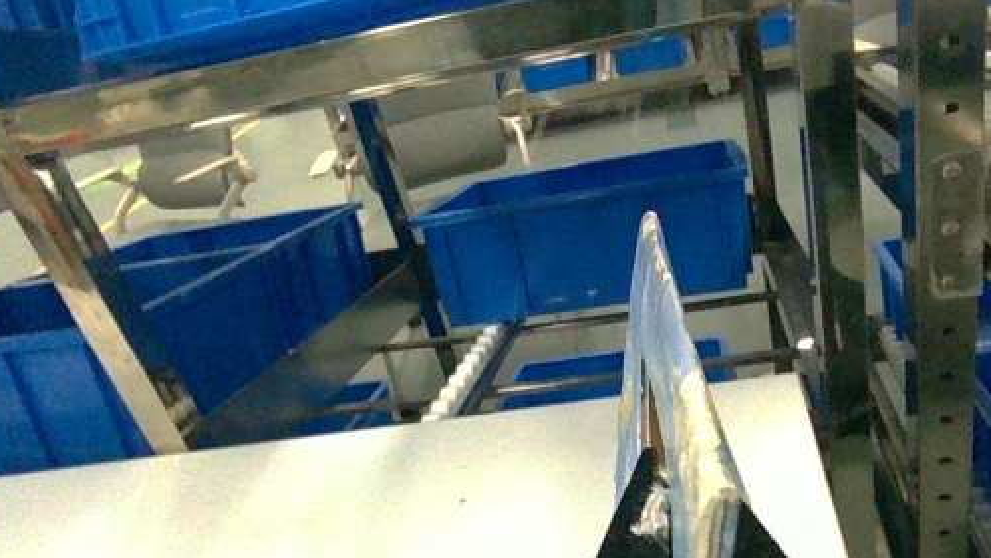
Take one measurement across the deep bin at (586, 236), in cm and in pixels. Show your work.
Real size ≈ 42.7 cm
Endpoints: (431, 262), (747, 211)
Size in the image = sqrt((747 - 431)^2 + (262 - 211)^2) = 320 px
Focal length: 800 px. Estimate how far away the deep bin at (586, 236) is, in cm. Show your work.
Distance from the camera = focal length * real size / size in the image = 800 * 42.7 / 320 = 106.8 cm
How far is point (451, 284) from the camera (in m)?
1.105
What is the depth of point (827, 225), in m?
0.641
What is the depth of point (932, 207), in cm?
60.5
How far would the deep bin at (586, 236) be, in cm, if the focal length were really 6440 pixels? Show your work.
Distance from the camera = focal length * real size / size in the image = 6440 * 42.7 / 320 = 859.3 cm
